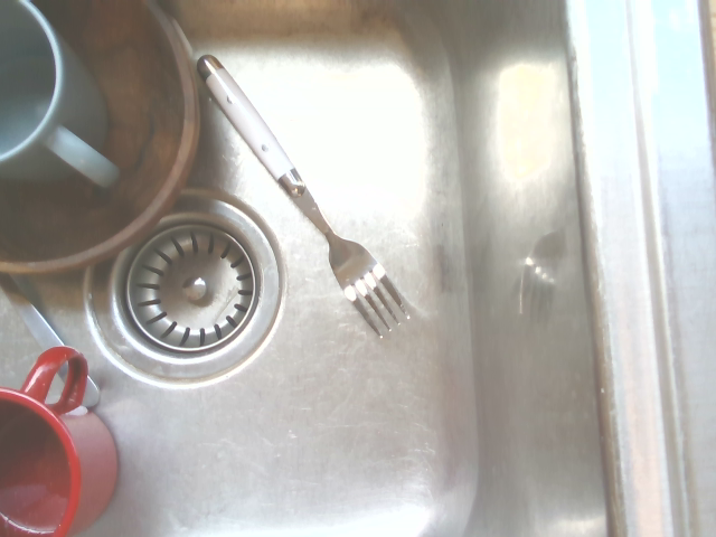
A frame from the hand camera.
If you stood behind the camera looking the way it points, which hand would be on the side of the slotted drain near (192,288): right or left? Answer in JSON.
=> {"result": "left"}
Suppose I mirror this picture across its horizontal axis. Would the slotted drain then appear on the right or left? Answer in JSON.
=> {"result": "left"}
